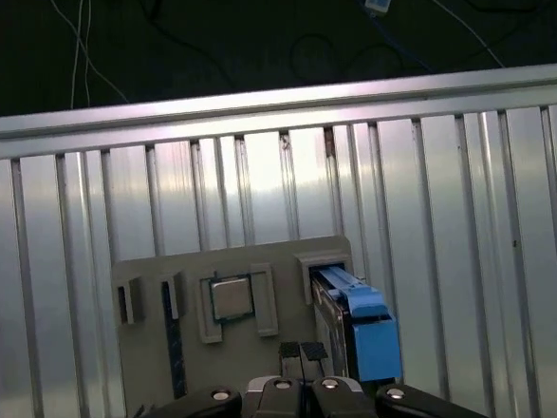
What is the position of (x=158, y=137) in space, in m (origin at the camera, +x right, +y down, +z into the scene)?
(-0.106, -0.064, 0.335)

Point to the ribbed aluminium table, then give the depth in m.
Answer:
(449, 219), 0.340 m

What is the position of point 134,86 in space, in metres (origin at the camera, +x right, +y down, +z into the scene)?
(-0.450, -0.380, 1.171)

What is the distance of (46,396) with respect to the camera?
324 millimetres

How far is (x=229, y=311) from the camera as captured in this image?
0.312 metres

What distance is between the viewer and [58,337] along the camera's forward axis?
1.070 feet

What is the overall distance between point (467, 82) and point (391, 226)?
14.8 cm

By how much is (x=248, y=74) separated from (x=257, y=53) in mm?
72

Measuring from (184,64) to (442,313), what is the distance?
1.092 m

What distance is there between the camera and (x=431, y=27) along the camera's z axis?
1.202 m

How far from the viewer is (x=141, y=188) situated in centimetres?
33.4

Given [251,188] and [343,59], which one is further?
[343,59]

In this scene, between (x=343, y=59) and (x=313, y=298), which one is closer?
(x=313, y=298)

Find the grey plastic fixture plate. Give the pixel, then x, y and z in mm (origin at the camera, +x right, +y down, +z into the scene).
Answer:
[145,362], at (-114, 132, 319)

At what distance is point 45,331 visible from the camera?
326 mm

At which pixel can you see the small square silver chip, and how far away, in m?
[228, 299], 0.312 m

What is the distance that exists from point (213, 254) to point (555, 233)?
311 millimetres

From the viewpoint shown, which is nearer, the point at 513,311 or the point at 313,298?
the point at 313,298

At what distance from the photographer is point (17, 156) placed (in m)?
0.330

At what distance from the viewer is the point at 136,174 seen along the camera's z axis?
33.4 cm
